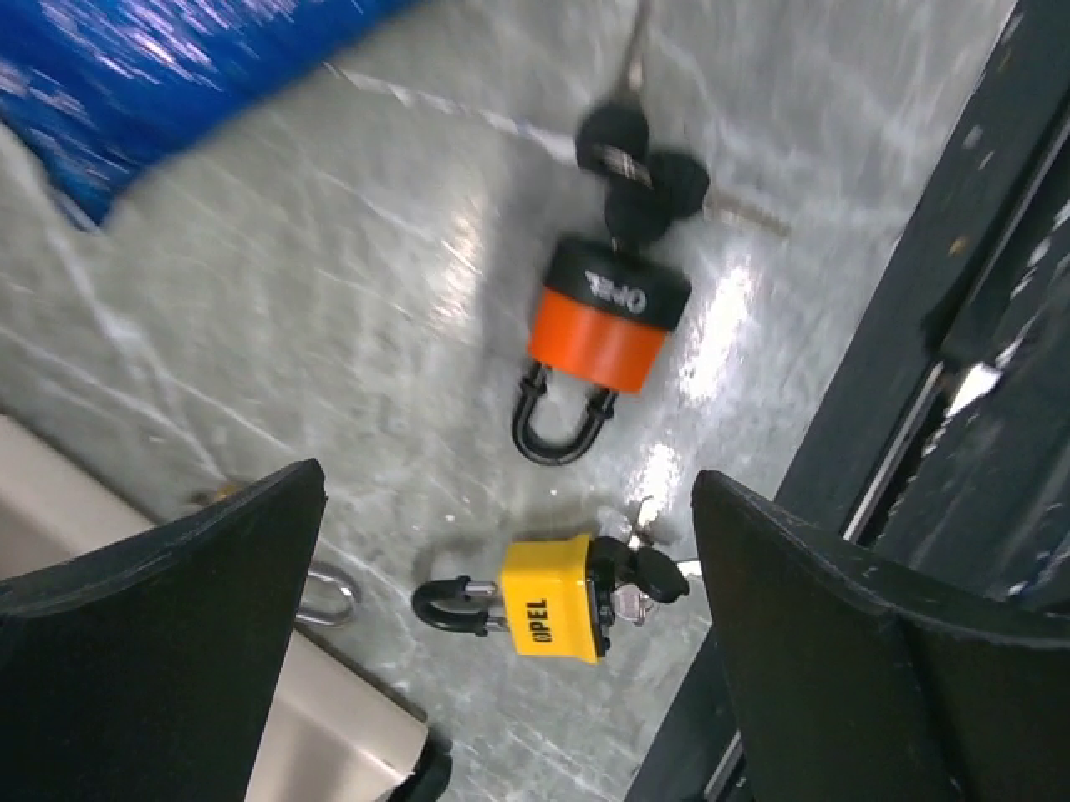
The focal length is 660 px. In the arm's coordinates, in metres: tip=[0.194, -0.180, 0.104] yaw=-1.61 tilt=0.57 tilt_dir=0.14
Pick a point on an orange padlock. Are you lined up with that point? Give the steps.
Orange padlock: pixel (606, 328)
Where the gripper would land: (546, 376)
Error right in the image ≈ 0.020 m
Error up in the image ≈ 0.021 m
Image right, in the arm's axes = (cos(yaw), sin(yaw)) = (cos(-1.61), sin(-1.61)) = (-0.039, -0.999)
Image up, in the arm's axes = (-sin(yaw), cos(yaw)) = (0.999, -0.039)
Move = error right · image right + error up · image up = 0.020 · (-0.039, -0.999) + 0.021 · (0.999, -0.039) = (0.020, -0.021) m
Target = tip + move = (0.194, -0.180) + (0.020, -0.021) = (0.214, -0.201) m
Distance to move = √(0.020² + (-0.021)²) = 0.029 m
Lined up (within 0.02 m)? 0.029 ≥ 0.02, so no
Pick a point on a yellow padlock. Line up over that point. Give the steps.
Yellow padlock: pixel (550, 619)
Where the gripper would land: (546, 376)
Error right in the image ≈ 0.005 m
Error up in the image ≈ -0.091 m
Image right, in the arm's axes = (cos(yaw), sin(yaw)) = (cos(-1.61), sin(-1.61)) = (-0.039, -0.999)
Image up, in the arm's axes = (-sin(yaw), cos(yaw)) = (0.999, -0.039)
Move = error right · image right + error up · image up = 0.005 · (-0.039, -0.999) + (-0.091) · (0.999, -0.039) = (-0.091, -0.001) m
Target = tip + move = (0.194, -0.180) + (-0.091, -0.001) = (0.103, -0.181) m
Distance to move = √((-0.091)² + (-0.001)²) = 0.091 m
Lined up before moving (within 0.02 m)? 0.091 ≥ 0.02, so no
